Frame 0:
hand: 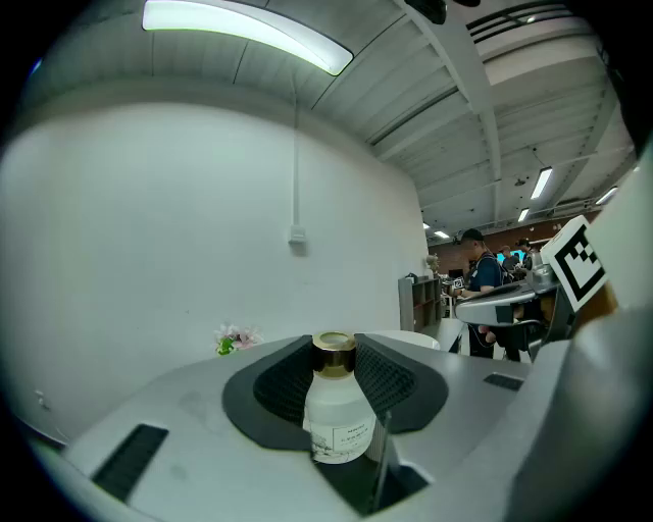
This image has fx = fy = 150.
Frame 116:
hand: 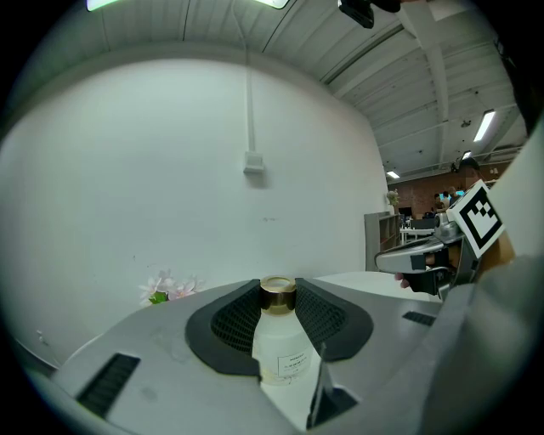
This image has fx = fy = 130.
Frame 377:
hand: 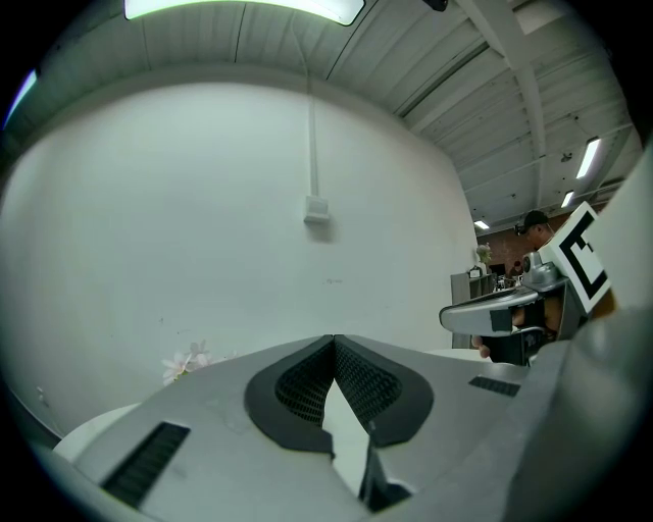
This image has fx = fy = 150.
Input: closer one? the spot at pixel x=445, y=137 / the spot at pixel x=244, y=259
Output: The spot at pixel x=244, y=259.
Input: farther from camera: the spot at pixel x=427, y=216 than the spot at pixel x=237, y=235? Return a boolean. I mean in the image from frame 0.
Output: True
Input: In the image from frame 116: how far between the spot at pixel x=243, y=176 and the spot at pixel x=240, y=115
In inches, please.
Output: Roughly 13.3 inches.
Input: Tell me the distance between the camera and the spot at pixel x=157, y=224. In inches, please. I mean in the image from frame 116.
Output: Roughly 14.6 inches.
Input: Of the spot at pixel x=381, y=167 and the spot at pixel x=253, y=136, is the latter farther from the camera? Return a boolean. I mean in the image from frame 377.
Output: False
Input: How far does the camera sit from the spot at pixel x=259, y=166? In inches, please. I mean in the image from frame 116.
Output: Roughly 20.8 inches.
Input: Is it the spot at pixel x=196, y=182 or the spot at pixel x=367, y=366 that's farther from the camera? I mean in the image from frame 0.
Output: The spot at pixel x=196, y=182.
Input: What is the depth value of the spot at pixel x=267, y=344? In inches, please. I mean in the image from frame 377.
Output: Roughly 16.6 inches.
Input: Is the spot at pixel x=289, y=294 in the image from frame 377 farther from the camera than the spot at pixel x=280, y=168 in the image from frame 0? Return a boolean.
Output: False
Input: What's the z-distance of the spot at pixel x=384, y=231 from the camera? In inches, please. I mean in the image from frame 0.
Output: Roughly 50.5 inches.
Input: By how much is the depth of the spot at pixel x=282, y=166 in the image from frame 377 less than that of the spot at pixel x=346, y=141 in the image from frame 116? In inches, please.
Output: 17.4 inches.
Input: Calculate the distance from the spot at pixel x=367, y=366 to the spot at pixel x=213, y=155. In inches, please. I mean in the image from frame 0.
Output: Roughly 38.4 inches.
